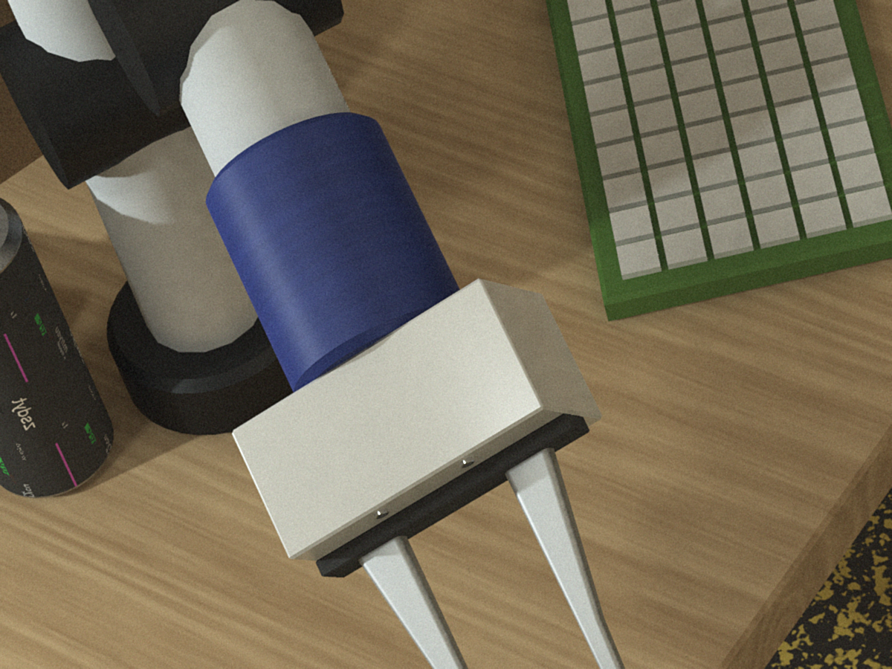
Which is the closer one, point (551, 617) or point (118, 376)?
point (551, 617)

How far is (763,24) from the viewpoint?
146.3 cm

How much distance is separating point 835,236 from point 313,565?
0.813 ft

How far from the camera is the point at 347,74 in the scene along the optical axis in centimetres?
152.1

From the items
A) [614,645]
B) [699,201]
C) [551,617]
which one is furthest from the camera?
[699,201]

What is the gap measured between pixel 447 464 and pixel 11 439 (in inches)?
12.79

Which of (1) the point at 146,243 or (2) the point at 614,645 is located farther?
(1) the point at 146,243

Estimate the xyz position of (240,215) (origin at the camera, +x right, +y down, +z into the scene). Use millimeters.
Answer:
(-67, -39, 1123)

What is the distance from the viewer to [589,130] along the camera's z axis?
4.750ft

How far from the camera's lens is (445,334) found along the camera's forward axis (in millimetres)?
1092

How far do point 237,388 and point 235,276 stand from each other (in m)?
0.046

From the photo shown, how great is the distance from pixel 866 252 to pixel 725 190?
0.066m

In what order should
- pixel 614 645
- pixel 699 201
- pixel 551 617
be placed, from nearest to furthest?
pixel 614 645, pixel 551 617, pixel 699 201

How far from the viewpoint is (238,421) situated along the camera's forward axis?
1390 millimetres

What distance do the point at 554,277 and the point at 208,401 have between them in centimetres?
15.4

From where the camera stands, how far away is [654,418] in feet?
4.452

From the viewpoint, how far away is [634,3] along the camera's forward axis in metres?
1.488

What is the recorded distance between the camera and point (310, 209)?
111.1 cm

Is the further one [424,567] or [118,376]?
[118,376]

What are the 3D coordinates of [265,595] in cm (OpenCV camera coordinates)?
(-7.0, 10.2, 134.1)

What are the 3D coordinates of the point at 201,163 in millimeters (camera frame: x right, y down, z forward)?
(-94, -66, 1324)

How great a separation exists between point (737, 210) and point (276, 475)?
0.345 meters

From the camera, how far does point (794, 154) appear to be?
4.627 feet
